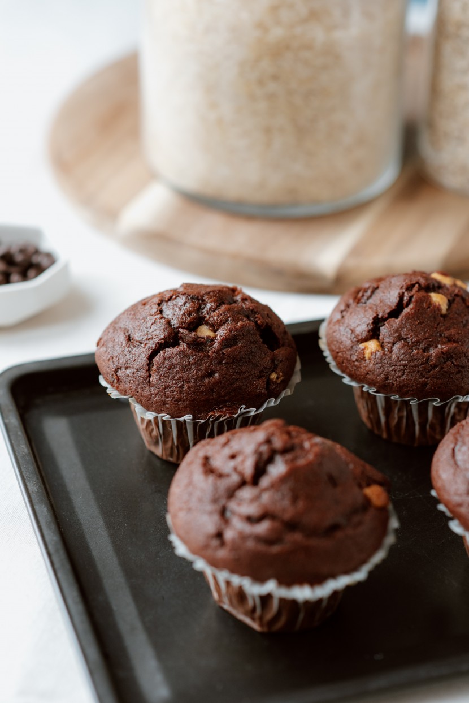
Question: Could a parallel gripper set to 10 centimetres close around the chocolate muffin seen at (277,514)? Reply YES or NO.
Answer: YES.

